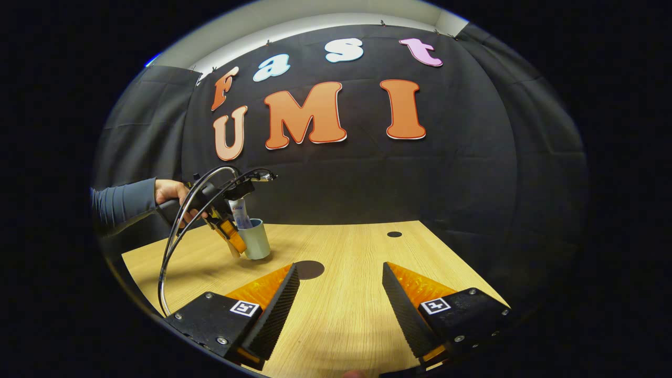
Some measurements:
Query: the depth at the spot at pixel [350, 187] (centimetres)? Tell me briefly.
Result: It's roughly 71.0 centimetres from the lens.
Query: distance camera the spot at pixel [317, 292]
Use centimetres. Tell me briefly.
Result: It's roughly 28.5 centimetres from the lens.
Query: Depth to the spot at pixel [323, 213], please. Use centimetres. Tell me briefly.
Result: 77.0 centimetres from the camera.
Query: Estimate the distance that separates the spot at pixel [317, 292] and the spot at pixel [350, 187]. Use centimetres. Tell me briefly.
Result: They're about 50.4 centimetres apart.
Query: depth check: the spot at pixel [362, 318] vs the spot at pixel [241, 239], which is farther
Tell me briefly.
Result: That would be the spot at pixel [241, 239].
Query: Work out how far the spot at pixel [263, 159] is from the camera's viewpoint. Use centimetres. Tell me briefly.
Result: Roughly 74.8 centimetres.
